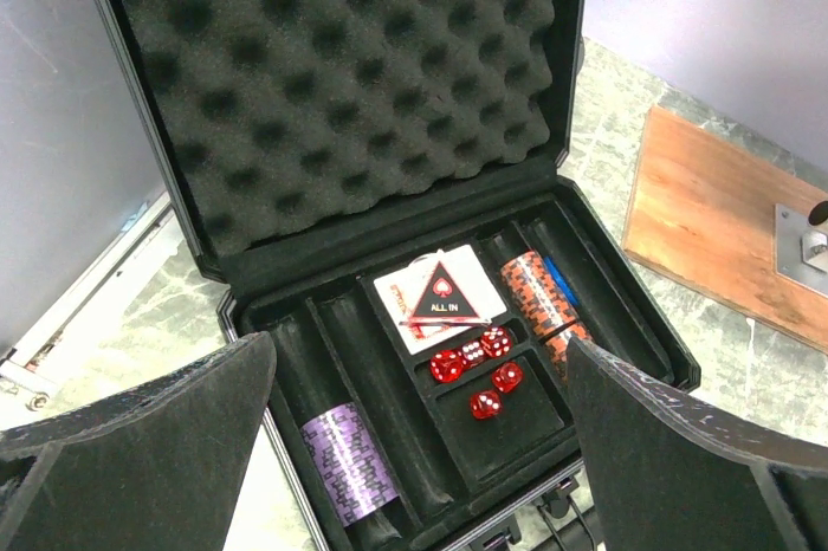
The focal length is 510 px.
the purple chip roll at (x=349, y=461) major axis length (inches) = 3
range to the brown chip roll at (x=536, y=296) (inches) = 16
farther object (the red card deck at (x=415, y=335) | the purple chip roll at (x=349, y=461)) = red card deck
